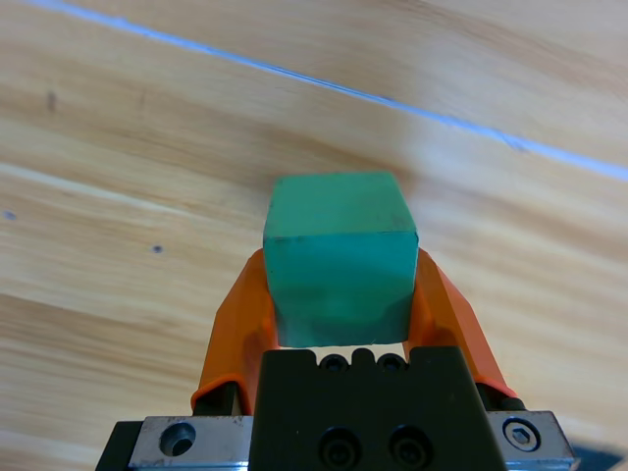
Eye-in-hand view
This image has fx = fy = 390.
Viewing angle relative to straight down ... 32°
